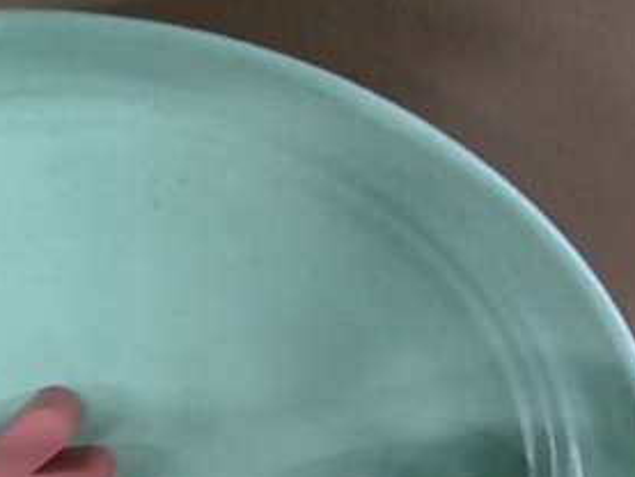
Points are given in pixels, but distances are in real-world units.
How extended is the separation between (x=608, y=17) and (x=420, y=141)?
0.04m

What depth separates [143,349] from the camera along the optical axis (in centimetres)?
15.8

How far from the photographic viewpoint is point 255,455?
0.17 metres

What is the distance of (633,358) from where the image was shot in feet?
0.44

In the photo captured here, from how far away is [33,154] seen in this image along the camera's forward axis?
0.465 ft

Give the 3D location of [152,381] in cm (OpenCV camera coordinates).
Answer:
(-2.9, 2.5, 16.1)

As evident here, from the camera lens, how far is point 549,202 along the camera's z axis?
0.498 feet

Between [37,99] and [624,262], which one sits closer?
[37,99]

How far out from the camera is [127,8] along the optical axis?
140mm

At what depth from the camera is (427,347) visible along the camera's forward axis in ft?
0.51

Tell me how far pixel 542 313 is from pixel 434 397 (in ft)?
0.10

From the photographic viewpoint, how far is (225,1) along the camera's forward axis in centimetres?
13.9

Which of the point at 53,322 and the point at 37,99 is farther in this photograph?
the point at 53,322

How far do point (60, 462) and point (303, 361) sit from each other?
0.05 metres

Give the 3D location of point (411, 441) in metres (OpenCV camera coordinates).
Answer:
(0.018, 0.038, 0.165)

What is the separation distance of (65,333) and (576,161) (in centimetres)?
9.2

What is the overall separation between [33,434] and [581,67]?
0.11 metres

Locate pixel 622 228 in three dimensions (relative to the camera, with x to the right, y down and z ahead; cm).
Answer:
(5.4, -0.2, 15.3)

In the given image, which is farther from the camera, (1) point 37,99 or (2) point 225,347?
(2) point 225,347

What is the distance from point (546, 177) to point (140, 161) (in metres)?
0.07

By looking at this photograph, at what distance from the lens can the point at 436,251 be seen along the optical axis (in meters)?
0.14
